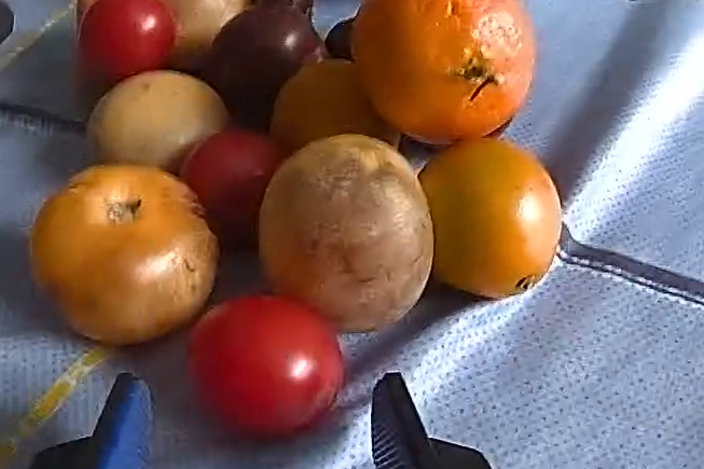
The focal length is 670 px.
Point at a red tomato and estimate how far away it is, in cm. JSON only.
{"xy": [265, 366], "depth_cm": 12.6}
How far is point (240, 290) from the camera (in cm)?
17.0
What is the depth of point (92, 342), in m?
0.161
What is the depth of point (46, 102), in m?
0.250
